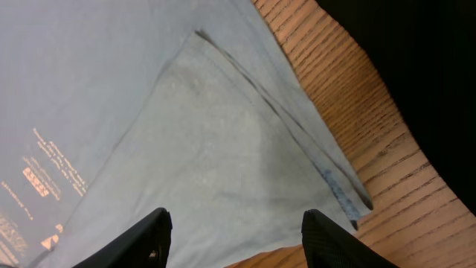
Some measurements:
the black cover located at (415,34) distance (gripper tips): 5.5 inches.
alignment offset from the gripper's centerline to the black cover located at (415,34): 3.9 inches right; 2.6 inches up.
